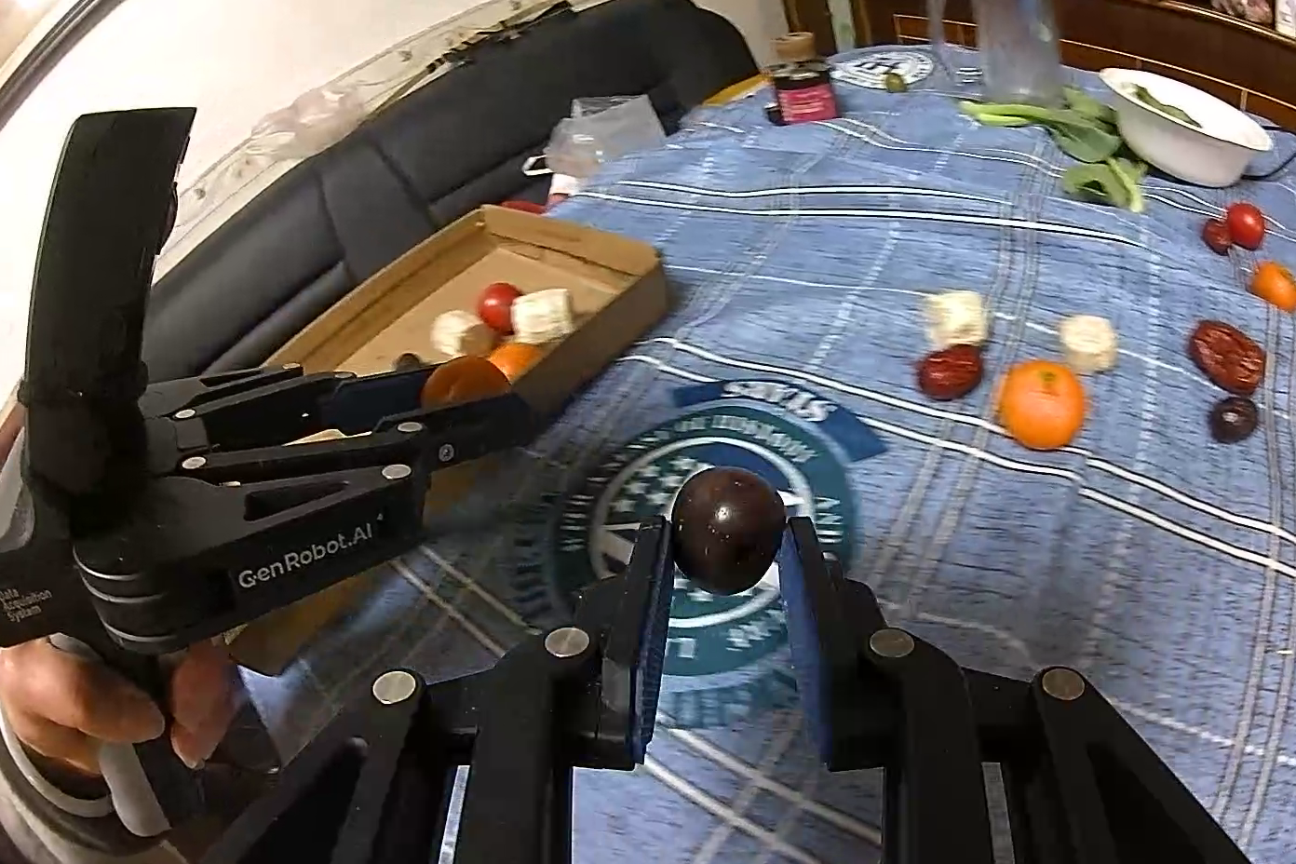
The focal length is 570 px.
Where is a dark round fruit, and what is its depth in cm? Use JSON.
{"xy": [725, 516], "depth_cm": 10.9}
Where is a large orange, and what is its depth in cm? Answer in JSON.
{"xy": [1041, 402], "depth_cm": 18.4}
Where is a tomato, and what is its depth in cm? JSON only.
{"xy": [497, 298], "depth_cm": 31.5}
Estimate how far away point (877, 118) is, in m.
0.463
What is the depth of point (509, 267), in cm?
39.4
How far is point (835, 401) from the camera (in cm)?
24.2
